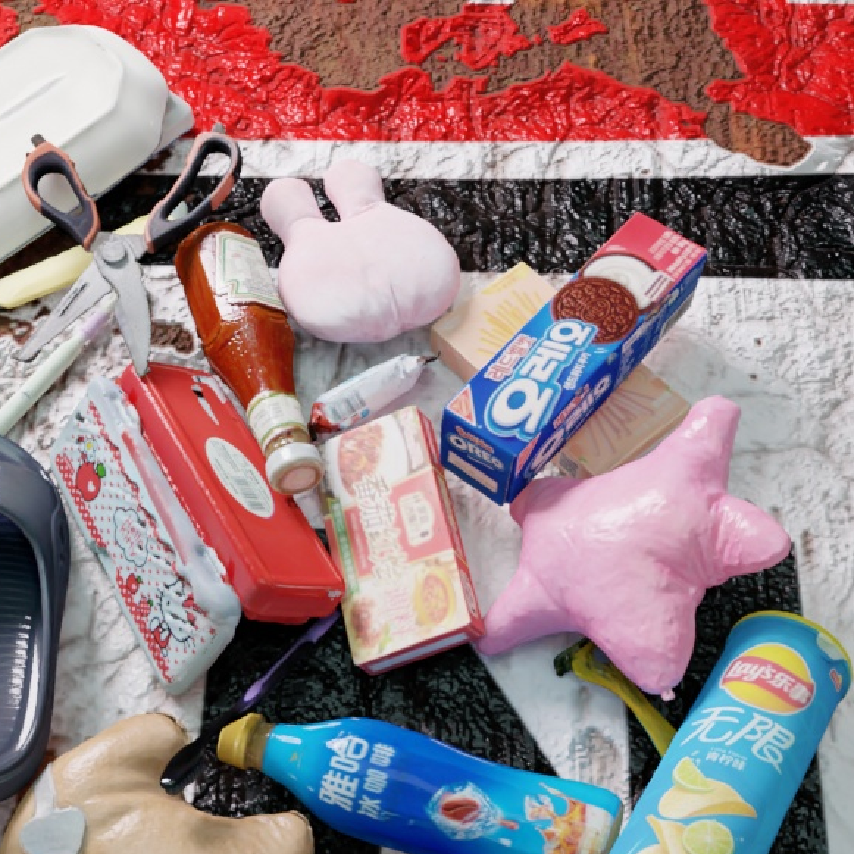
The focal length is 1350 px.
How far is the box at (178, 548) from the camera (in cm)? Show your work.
Edge pixels: (125, 368), (266, 622)
Actual size: about 17.6 cm
Size in the image = sqrt((266 - 125)^2 + (622 - 368)^2) = 291 px
Distance from the camera = focal length * actual size / size in the image = 1350 * 17.6 / 291 = 81.6 cm
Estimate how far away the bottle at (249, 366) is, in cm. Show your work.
Edge pixels: (207, 223), (300, 493)
Actual size: about 18.0 cm
Size in the image = sqrt((300 - 207)^2 + (493 - 223)^2) = 286 px
Distance from the camera = focal length * actual size / size in the image = 1350 * 18.0 / 286 = 85.0 cm
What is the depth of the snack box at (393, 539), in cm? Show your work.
Edge pixels: (362, 424), (422, 659)
Actual size: about 14.5 cm
Size in the image = sqrt((422 - 362)^2 + (659 - 424)^2) = 243 px
Distance from the camera = focal length * actual size / size in the image = 1350 * 14.5 / 243 = 80.6 cm
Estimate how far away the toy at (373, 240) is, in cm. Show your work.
Edge pixels: (277, 272), (461, 272)
Actual size: about 12.3 cm
Size in the image = 461 - 277 = 184 px
Distance from the camera = focal length * actual size / size in the image = 1350 * 12.3 / 184 = 90.2 cm
